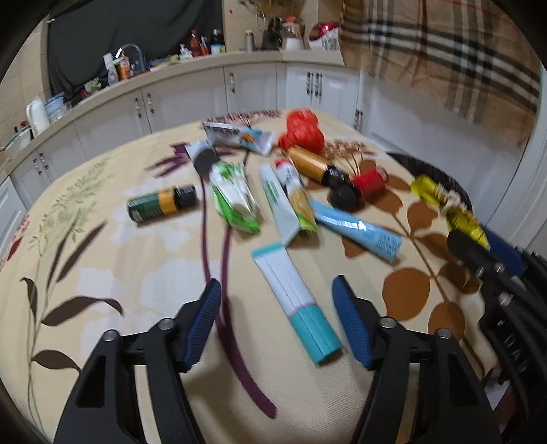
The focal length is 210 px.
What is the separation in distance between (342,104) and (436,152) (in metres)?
0.43

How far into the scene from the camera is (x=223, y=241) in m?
0.16

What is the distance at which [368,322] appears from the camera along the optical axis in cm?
7.6

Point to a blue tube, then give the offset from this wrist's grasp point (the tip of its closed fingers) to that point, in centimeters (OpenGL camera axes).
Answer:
[356, 231], offset (5.9, 3.4, -1.6)

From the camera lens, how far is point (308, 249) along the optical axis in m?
0.15

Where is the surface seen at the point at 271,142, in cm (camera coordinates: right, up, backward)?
(-0.6, 11.2, -25.4)

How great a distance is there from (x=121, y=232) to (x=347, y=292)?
0.667 feet

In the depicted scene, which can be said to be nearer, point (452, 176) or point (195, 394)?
point (195, 394)

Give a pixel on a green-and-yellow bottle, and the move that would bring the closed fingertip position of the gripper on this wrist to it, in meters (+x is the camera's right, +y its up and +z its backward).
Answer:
(161, 204), offset (-0.104, 0.058, -0.039)

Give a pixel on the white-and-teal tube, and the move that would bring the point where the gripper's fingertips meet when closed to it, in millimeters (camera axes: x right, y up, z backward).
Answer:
(294, 297), offset (11, -4, 16)

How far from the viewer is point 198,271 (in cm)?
14.0

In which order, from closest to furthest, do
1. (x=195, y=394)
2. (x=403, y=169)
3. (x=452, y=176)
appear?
(x=195, y=394) < (x=403, y=169) < (x=452, y=176)

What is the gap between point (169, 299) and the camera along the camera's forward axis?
0.12 metres

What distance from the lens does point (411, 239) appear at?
153 millimetres

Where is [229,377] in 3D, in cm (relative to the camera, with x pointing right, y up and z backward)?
(-2.5, -8.0, -9.1)

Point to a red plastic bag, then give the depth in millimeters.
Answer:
(303, 132), 215 millimeters

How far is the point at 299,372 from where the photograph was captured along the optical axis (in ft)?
0.31

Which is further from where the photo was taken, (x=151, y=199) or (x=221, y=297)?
(x=151, y=199)

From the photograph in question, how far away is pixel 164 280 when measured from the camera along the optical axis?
133 mm

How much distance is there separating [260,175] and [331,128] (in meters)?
0.20

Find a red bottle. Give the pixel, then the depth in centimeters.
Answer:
(369, 179), 17.8 centimeters

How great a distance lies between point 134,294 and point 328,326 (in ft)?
0.44

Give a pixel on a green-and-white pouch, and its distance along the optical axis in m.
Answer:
(236, 196), 0.156 m
